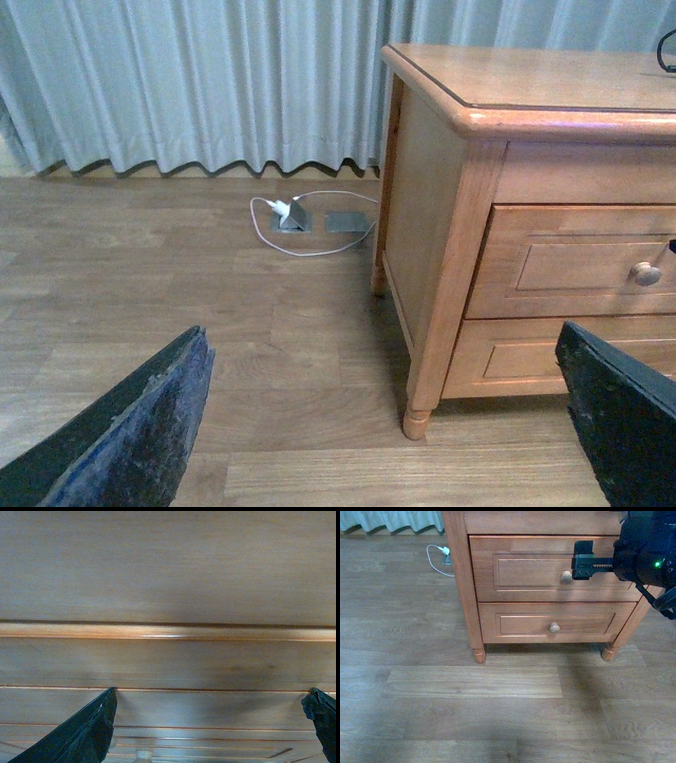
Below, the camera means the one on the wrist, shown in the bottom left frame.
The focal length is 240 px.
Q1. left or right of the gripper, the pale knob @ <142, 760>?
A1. For the pale knob @ <142, 760>, it's left.

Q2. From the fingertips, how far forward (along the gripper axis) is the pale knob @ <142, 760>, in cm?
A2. Around 6 cm forward.

